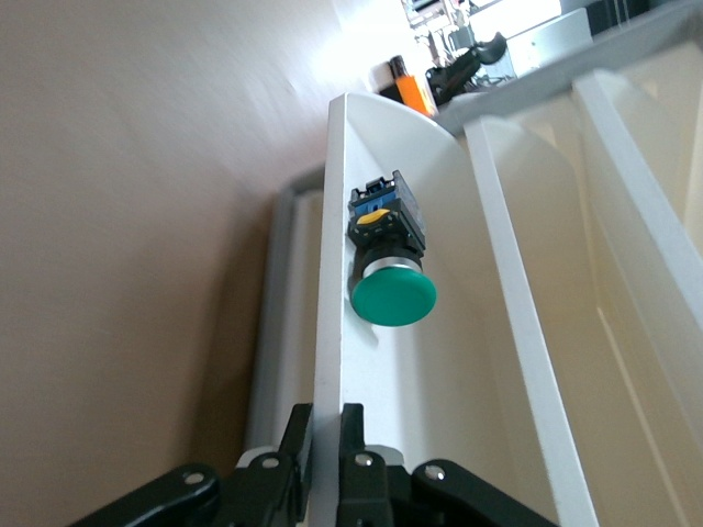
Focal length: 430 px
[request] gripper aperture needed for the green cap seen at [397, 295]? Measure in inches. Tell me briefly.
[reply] About 1.5 inches across.
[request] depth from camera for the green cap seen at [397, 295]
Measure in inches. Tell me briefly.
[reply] Looks like 7.7 inches.
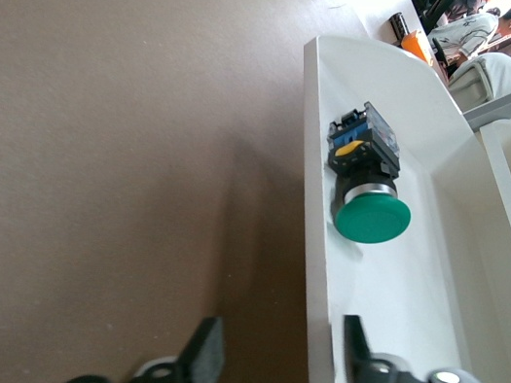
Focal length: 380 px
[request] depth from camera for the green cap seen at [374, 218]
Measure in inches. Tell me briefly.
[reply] Looks like 7.7 inches.
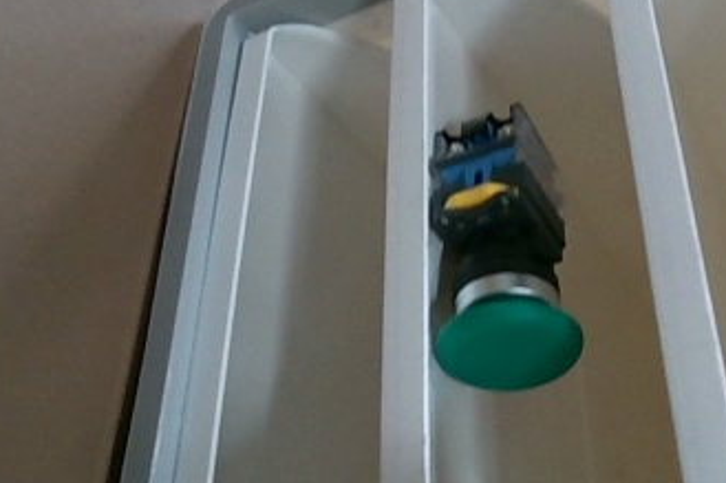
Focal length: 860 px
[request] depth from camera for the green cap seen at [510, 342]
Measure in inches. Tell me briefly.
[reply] Looks like 8.6 inches.
